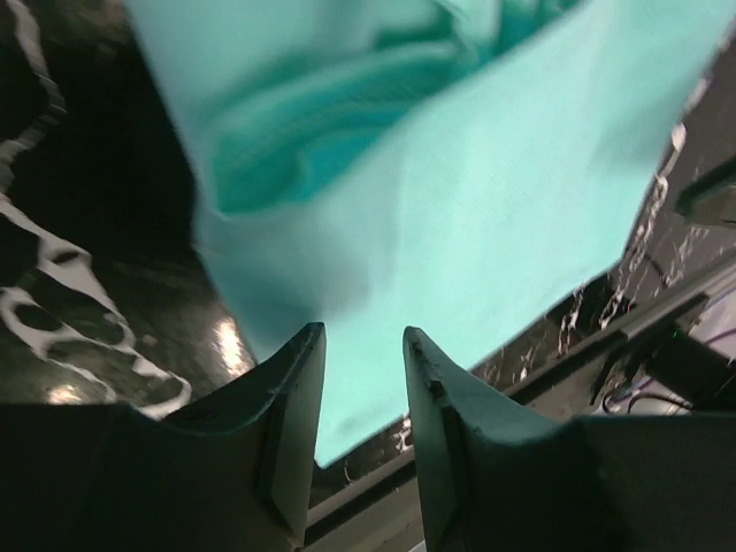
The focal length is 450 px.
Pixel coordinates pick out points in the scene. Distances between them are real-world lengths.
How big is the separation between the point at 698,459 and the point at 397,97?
11.4 cm

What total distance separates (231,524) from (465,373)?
5.8 cm

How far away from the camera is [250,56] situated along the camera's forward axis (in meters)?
0.110

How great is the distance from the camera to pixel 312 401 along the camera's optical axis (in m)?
0.125

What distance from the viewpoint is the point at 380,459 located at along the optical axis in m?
0.279

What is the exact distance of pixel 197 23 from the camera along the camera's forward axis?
101mm

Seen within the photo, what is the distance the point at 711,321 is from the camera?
635 mm

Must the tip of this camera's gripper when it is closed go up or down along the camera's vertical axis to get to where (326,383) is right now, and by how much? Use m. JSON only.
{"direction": "down", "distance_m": 0.021}

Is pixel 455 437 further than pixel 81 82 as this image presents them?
No

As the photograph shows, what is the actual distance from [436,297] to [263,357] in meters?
0.073

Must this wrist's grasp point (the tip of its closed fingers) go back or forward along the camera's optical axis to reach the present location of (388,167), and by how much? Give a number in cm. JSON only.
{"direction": "back", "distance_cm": 2.0}

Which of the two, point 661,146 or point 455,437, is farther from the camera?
point 661,146

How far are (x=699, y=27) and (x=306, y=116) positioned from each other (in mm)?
192

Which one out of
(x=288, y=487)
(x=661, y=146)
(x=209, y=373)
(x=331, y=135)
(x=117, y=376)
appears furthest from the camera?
(x=661, y=146)

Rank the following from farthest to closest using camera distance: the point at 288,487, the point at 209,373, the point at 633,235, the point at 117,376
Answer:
1. the point at 633,235
2. the point at 209,373
3. the point at 117,376
4. the point at 288,487

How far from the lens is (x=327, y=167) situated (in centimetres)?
12.4

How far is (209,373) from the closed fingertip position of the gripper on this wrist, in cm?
6.1

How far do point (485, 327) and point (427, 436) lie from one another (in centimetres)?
13.9

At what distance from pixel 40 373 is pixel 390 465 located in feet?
0.718

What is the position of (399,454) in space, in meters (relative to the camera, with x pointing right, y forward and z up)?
(0.019, 0.292, -0.114)

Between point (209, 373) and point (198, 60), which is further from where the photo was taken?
point (209, 373)

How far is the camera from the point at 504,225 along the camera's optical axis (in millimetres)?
188

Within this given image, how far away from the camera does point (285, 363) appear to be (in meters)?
0.106

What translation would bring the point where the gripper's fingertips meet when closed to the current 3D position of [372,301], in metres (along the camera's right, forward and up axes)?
(0.003, 0.012, 0.012)

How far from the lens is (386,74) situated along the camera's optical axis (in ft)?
0.413

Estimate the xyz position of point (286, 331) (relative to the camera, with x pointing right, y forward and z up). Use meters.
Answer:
(-0.027, 0.149, -0.017)

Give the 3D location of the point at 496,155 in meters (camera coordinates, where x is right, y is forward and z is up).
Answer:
(0.044, 0.157, 0.044)
